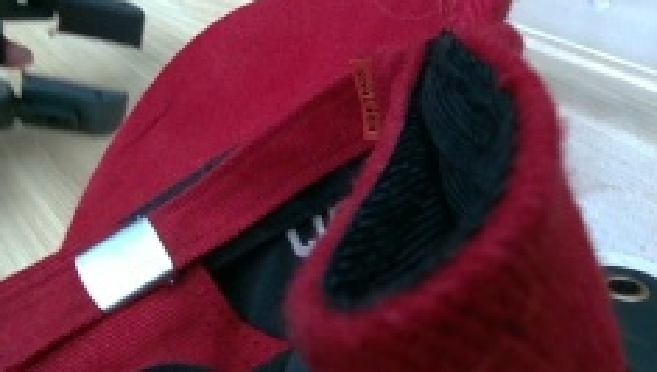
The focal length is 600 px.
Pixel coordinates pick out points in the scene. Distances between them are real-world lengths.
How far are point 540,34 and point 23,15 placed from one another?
248 mm

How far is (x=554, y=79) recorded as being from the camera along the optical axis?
0.250m

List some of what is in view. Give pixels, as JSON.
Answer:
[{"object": "silver buckle", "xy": [127, 261]}, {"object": "cap", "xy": [239, 99]}]

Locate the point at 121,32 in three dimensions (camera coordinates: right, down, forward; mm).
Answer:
(-112, -84, 343)

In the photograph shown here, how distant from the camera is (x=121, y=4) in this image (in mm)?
339

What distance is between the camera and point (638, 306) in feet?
0.227

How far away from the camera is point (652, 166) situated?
8.21 inches

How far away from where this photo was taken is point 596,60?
9.77 inches

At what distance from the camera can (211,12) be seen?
373 millimetres

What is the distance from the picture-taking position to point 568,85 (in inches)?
9.65

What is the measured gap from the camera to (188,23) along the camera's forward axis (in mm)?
374

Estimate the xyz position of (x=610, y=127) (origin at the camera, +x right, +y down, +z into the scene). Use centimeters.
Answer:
(11.1, -2.3, 22.5)
